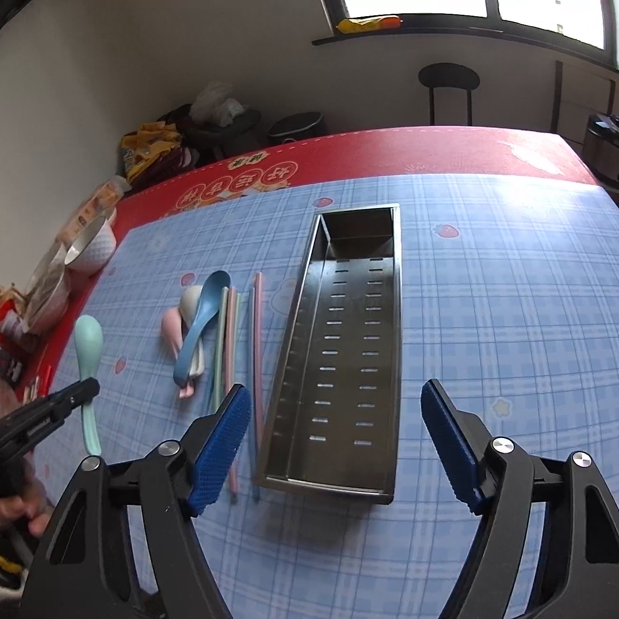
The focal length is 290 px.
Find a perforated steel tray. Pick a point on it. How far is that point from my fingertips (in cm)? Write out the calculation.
Where the fingertips would meet: pixel (335, 397), depth ~ 12.9 cm
Perforated steel tray: pixel (332, 428), depth ~ 22.8 cm
Forward = object depth - fingertip depth = 22.8 - 12.9 = 9.9 cm
Right of the fingertips ~ -0.2 cm
Down from the fingertips ~ 5.5 cm
Total distance = sqrt(forward**2 + right**2 + down**2) = sqrt(9.9**2 + (-0.2)**2 + 5.5**2) = 11.3 cm
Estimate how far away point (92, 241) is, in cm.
44.6
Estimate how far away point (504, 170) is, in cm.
36.3
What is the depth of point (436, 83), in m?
0.82
